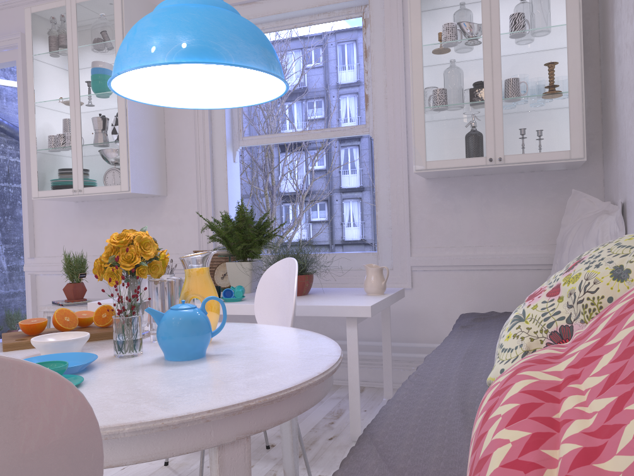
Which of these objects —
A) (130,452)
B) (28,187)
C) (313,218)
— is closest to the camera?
(130,452)

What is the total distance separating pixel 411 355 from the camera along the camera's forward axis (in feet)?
10.8

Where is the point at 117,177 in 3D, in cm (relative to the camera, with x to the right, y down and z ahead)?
(-128, -39, 357)

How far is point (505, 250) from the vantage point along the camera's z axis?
315 centimetres

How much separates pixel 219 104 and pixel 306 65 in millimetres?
1769

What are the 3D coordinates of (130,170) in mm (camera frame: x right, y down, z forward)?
(-1182, -431, 3557)

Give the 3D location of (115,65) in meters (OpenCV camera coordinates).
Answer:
(-0.60, -0.51, 1.66)

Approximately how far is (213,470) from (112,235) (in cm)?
87

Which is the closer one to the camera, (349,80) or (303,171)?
(349,80)

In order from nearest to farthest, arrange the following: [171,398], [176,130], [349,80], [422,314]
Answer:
1. [171,398]
2. [422,314]
3. [349,80]
4. [176,130]

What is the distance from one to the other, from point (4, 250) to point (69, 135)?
2.03 m

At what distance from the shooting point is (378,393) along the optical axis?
322 cm

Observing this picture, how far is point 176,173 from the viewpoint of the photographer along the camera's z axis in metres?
3.89

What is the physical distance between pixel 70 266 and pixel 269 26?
80.5 inches

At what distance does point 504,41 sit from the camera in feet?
9.07

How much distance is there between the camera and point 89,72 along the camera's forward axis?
363cm

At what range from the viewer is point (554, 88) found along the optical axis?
269 cm

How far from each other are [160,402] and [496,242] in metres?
2.51

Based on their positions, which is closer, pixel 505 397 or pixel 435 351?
pixel 505 397

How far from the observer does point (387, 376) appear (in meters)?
3.07

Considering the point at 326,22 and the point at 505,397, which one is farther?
the point at 326,22

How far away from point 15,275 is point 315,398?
15.8 ft

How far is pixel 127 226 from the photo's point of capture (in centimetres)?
404
